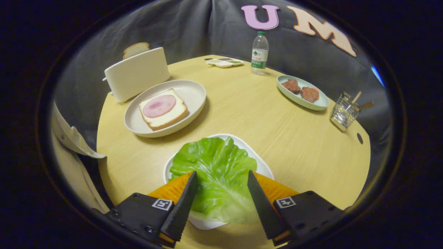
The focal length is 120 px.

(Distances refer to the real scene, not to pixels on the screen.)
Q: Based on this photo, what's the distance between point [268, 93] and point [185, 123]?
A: 25.9 centimetres
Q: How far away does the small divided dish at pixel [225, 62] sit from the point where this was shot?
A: 49.9 centimetres
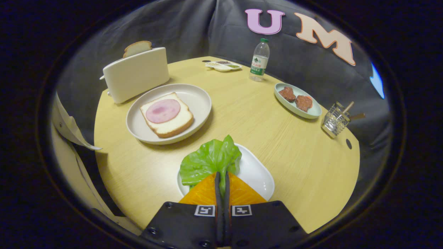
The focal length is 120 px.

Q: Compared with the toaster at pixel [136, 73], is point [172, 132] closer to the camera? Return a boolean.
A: True
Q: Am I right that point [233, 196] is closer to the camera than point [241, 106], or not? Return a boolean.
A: True
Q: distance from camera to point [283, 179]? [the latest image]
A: 17.2 centimetres
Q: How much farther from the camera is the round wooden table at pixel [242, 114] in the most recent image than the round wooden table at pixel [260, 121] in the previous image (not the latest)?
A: 5.5 centimetres
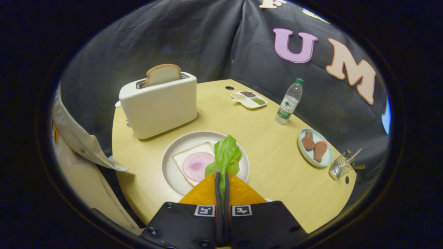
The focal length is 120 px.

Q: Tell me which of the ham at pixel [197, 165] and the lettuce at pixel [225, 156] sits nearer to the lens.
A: The lettuce
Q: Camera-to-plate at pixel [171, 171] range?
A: 23.1 centimetres
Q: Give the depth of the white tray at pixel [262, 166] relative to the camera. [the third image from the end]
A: 16.1 centimetres
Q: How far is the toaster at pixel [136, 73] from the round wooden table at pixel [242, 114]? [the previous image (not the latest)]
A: 34.8 centimetres
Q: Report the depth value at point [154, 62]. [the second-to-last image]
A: 26.9 centimetres
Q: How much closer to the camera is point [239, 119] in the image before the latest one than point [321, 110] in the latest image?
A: 18.6 centimetres
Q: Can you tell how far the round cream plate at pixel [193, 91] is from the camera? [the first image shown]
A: 29.2 centimetres
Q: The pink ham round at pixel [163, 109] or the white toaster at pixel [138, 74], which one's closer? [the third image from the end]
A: The pink ham round
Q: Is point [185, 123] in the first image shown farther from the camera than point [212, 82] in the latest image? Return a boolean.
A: False
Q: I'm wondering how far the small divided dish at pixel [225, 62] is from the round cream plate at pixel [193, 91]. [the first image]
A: 34.0 centimetres
